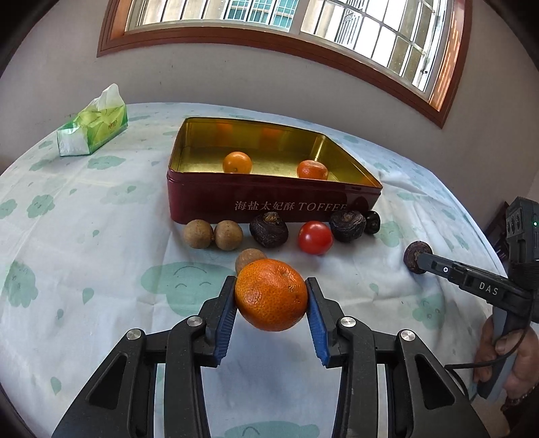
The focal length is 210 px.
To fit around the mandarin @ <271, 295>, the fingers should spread 4 centimetres.
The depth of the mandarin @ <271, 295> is 10 centimetres.
